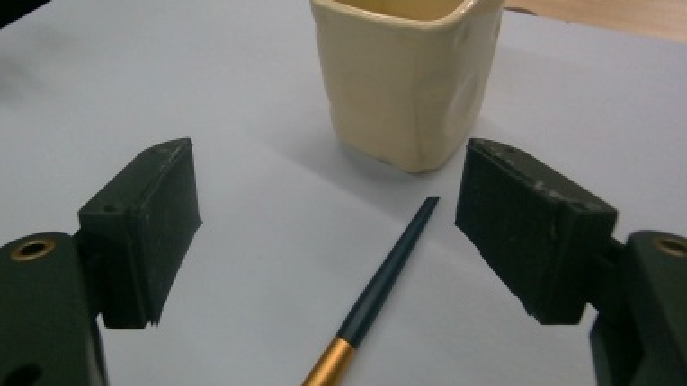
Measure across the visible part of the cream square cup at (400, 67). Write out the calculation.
Actual size ≈ 9.6 cm
Edge pixels: (322, 67), (490, 67)
Apparent size = 490 - 322 = 168 px
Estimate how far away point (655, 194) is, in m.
0.216
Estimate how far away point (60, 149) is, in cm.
34.1
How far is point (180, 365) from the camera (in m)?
0.207
